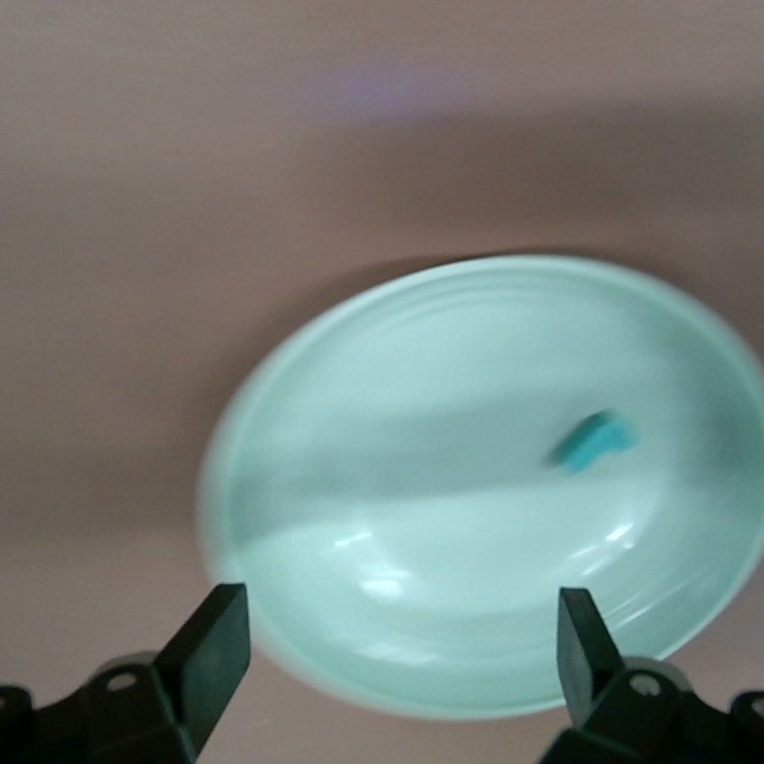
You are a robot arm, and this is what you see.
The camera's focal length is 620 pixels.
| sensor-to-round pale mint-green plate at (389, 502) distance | 23.4 cm |
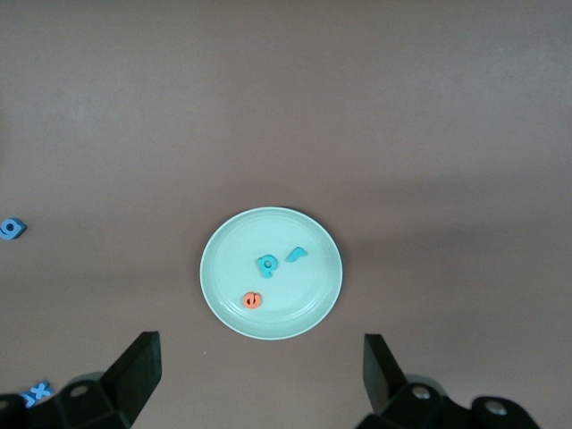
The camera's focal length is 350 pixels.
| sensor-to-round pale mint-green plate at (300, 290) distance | 51.2 cm |
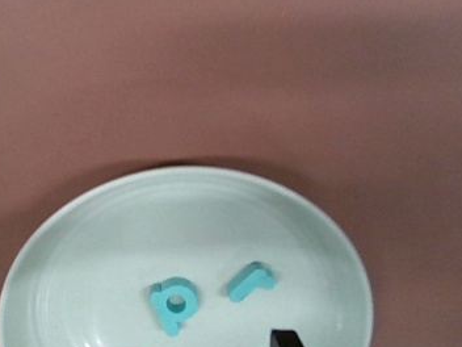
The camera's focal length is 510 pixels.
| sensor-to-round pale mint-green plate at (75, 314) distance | 28.9 cm |
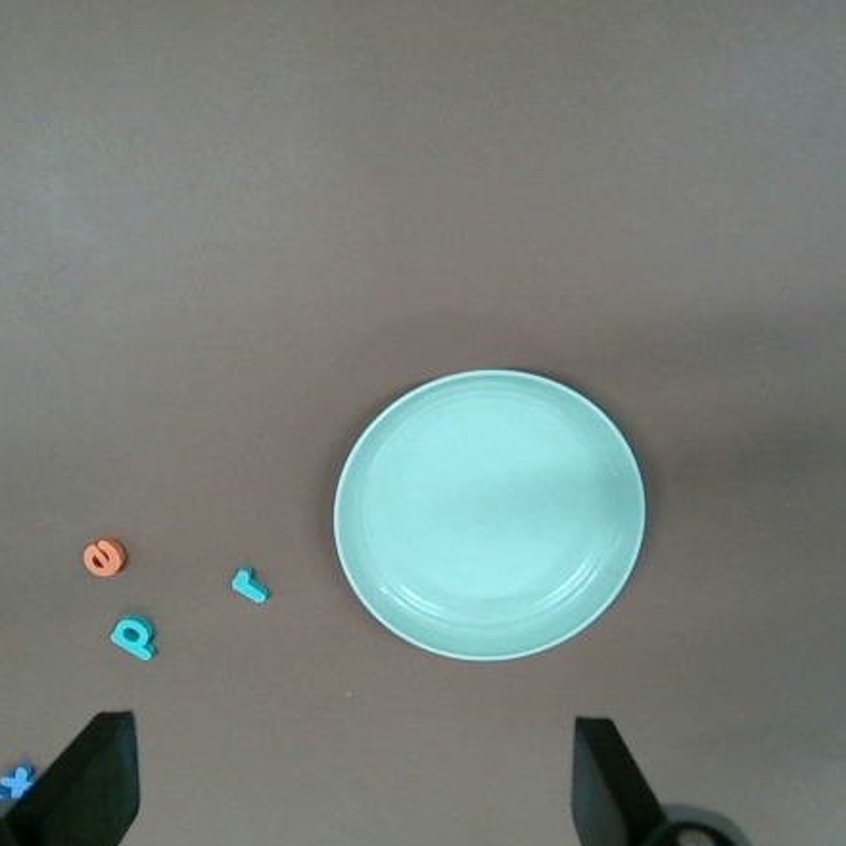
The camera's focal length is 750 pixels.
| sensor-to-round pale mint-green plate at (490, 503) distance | 49.5 cm |
